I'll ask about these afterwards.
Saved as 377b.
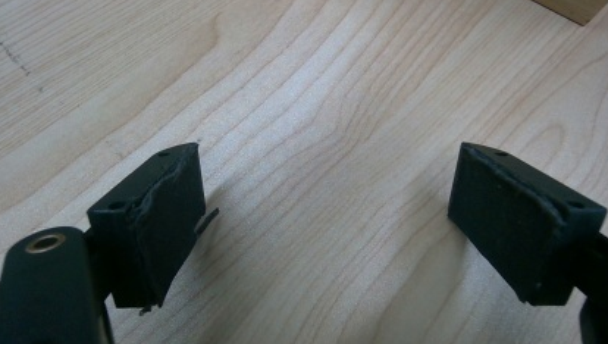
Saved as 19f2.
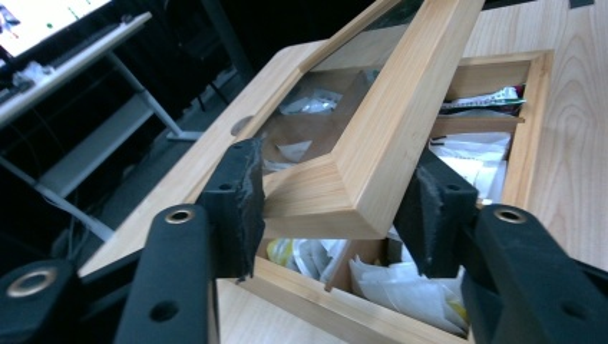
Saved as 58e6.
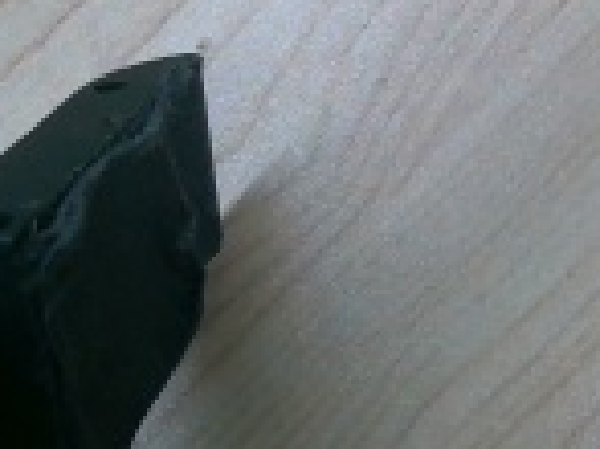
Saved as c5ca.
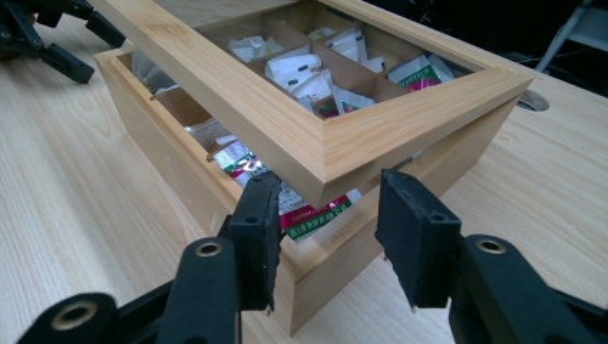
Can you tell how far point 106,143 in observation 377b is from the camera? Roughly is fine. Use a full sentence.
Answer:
The picture puts point 106,143 in observation 377b at a depth of 11cm.
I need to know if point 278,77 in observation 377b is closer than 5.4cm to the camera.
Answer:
No.
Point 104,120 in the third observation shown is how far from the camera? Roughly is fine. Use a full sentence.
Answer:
Point 104,120 in the third observation shown appears at a camera distance of 8cm.
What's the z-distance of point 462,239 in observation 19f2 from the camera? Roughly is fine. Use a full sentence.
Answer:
From where the picture was taken, point 462,239 in observation 19f2 is about 8cm away.
